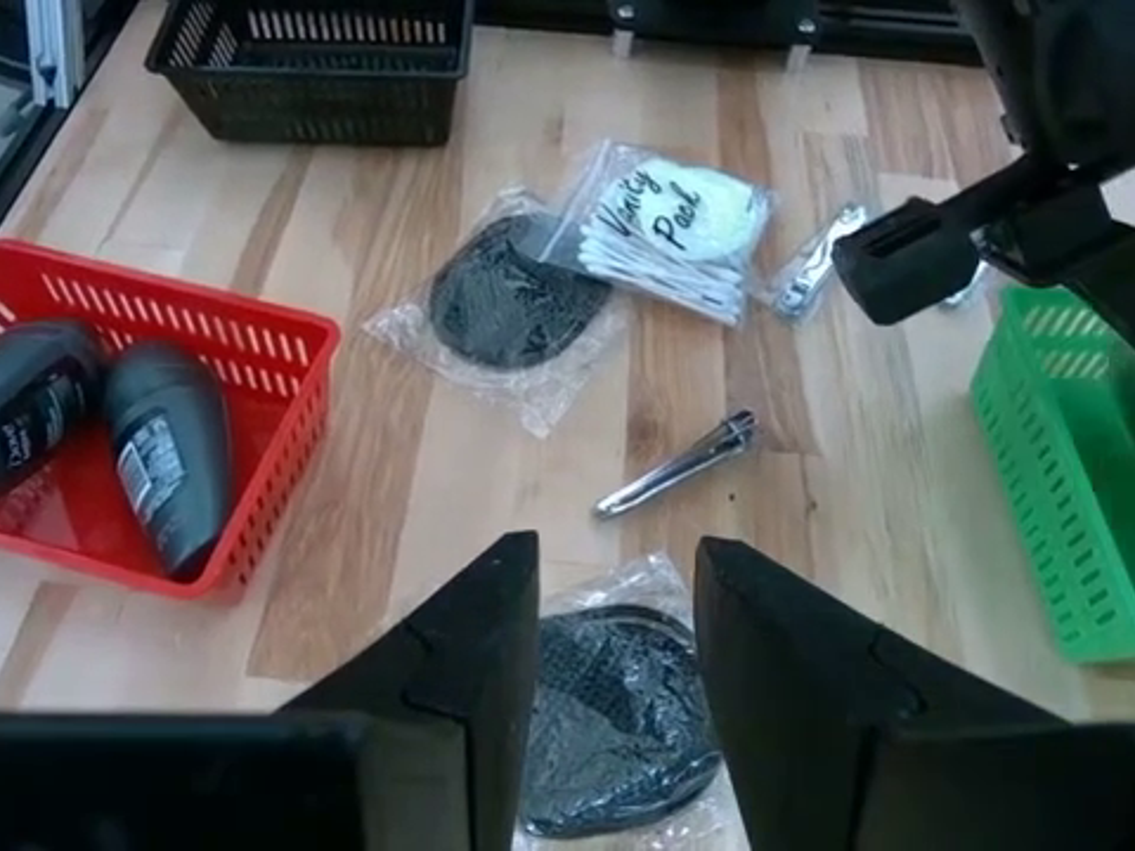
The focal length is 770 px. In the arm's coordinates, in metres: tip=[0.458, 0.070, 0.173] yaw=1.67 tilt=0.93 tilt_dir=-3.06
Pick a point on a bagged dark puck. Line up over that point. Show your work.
Bagged dark puck: at (615, 698)
Spot straight below the gripper: (562, 766)
Error right in the picture ≈ 0.019 m
Error up in the picture ≈ 0.022 m
Picture right, in the arm's axes = (cos(yaw), sin(yaw)) = (cos(1.67), sin(1.67)) = (-0.099, 0.995)
Picture up, in the arm's axes = (-sin(yaw), cos(yaw)) = (-0.995, -0.099)
Move = error right × picture right + error up × picture up = 0.019 × (-0.099, 0.995) + 0.022 × (-0.995, -0.099) = (-0.024, 0.017) m
Target = tip + move = (0.458, 0.070) + (-0.024, 0.017) = (0.434, 0.087) m
Length of the move = √((-0.024)² + 0.017²) = 0.029 m
Lined up already (within 0.02 m)? 0.029 ≥ 0.02, so no
